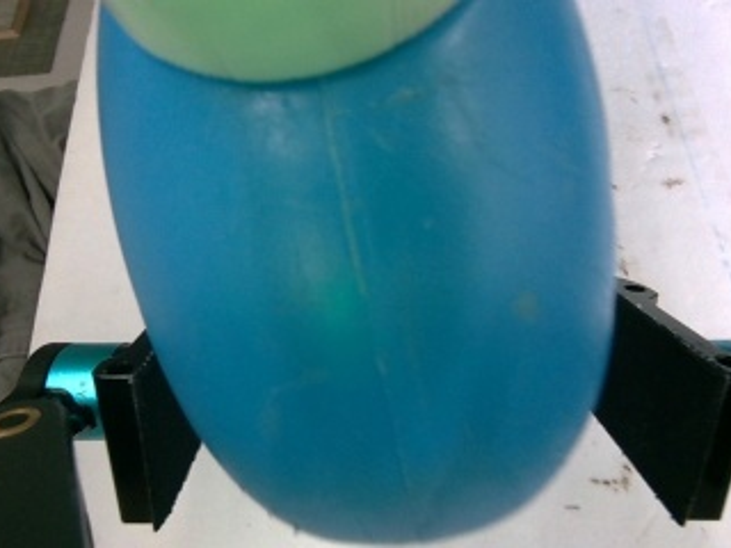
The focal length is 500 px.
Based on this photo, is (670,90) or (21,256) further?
(21,256)

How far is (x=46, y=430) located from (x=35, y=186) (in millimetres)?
307

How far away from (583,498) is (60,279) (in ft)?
0.79

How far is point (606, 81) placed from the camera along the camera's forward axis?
231 mm

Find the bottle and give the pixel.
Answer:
(352, 284)

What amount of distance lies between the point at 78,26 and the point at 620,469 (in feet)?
5.00

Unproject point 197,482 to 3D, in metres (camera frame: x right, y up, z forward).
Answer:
(-0.065, -0.081, 0.188)

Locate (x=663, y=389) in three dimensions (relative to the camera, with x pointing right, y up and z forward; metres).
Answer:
(0.046, -0.018, 0.078)

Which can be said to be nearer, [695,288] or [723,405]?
[723,405]

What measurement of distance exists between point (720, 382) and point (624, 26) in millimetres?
231

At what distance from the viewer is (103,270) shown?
8.95 inches

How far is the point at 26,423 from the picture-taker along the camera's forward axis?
60 mm

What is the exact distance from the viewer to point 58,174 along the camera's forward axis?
30.8 cm

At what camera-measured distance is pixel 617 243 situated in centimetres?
20.3

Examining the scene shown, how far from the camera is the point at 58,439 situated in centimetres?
5.7

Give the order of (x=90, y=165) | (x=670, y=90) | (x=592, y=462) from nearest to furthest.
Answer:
(x=592, y=462) < (x=670, y=90) < (x=90, y=165)

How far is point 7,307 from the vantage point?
287 mm

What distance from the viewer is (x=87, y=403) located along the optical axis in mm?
71
